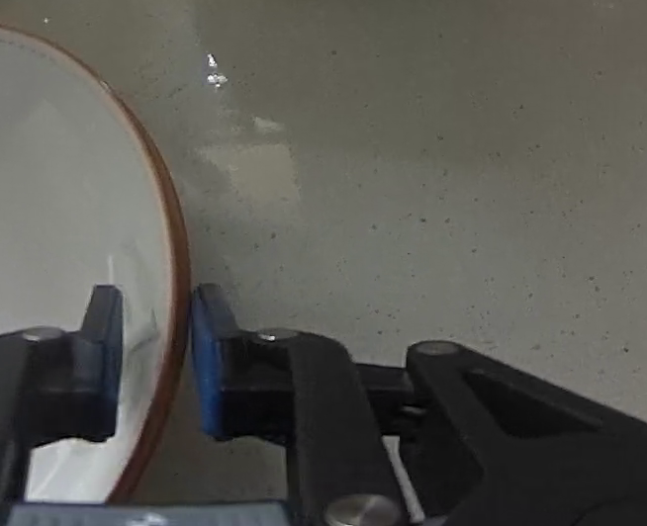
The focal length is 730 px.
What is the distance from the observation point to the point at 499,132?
21.9 cm

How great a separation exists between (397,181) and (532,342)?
2.46 inches

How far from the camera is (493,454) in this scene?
0.072 metres

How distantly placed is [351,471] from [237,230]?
0.152 meters

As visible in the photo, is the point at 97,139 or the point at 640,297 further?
the point at 640,297

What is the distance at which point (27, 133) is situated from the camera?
173 millimetres

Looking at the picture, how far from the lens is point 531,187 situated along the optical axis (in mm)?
212

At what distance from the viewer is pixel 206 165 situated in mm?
225

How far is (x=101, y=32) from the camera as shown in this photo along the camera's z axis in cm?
24.6

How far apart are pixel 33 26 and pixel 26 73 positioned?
0.100 m

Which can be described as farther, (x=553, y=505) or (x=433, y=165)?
(x=433, y=165)

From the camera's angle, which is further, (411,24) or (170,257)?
(411,24)

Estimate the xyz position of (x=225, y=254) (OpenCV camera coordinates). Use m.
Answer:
(-0.029, -0.002, 0.214)

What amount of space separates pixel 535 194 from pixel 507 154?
0.050 feet

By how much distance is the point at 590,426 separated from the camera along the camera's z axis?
0.079 metres

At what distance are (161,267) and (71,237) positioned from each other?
0.041 m

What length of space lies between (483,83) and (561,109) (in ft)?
0.088

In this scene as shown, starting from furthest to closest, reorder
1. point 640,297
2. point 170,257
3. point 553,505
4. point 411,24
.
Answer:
point 411,24 → point 640,297 → point 170,257 → point 553,505

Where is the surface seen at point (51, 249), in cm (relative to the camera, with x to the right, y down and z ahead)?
(-6.8, -0.2, 17.6)

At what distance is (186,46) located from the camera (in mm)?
240

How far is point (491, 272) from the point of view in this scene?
0.673 ft

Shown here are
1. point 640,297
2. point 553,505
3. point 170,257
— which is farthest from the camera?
point 640,297

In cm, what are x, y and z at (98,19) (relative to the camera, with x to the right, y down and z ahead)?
(-8.1, -8.9, 24.8)
